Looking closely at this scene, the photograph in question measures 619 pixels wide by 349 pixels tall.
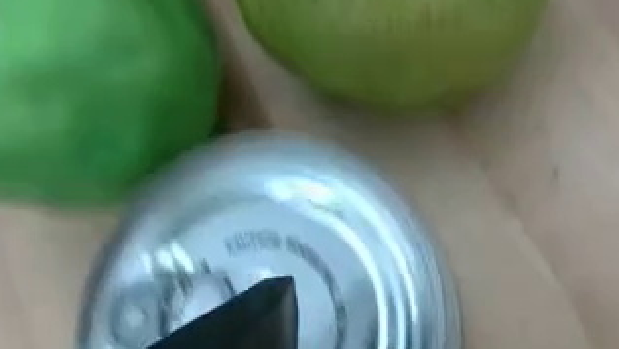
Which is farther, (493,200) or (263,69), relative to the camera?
(263,69)

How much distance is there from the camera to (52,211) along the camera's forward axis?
0.722 ft

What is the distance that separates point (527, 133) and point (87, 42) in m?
0.110

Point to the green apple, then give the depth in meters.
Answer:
(34, 52), 0.147 meters

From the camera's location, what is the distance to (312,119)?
0.191m

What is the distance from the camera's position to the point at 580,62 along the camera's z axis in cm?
16.7

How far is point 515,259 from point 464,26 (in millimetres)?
63

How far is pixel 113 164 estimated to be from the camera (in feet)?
0.532

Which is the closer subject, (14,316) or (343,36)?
(343,36)

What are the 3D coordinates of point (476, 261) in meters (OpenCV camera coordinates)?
(0.044, 0.023, 0.164)

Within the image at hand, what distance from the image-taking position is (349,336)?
0.133 meters

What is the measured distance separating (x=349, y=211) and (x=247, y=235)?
2.4 cm

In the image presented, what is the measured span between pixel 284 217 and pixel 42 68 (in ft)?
0.201

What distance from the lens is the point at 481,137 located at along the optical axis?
0.172m

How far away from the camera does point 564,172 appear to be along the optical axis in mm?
161

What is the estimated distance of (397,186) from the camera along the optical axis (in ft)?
0.578

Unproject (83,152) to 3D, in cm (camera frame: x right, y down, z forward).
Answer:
(-5.1, -0.5, 15.7)

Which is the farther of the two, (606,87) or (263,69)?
(263,69)

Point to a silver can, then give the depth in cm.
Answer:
(347, 306), 13.4 cm
